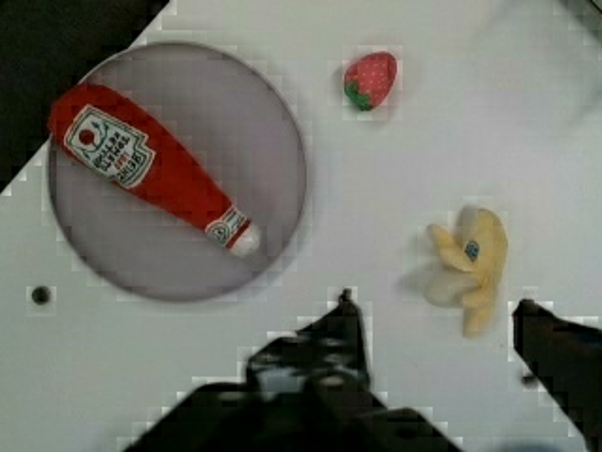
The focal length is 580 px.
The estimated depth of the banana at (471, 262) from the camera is 21.3 inches.
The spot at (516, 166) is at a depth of 21.3 inches.
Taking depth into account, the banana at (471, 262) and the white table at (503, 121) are 5.4 inches apart.
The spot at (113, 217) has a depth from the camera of 22.7 inches.
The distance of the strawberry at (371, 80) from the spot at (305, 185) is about 4.5 inches.
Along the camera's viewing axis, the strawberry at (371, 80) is 20.8 inches out.
